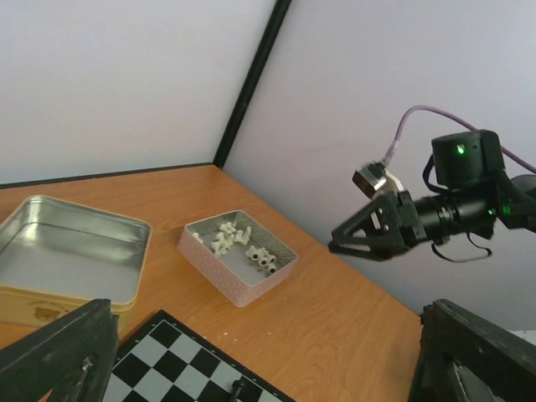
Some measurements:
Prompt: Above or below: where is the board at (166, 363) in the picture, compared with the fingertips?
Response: below

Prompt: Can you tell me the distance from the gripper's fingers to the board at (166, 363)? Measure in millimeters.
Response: approximately 355 mm

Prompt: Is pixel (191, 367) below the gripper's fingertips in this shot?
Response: yes

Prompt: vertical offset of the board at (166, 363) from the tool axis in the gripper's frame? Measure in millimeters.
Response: down 267 mm

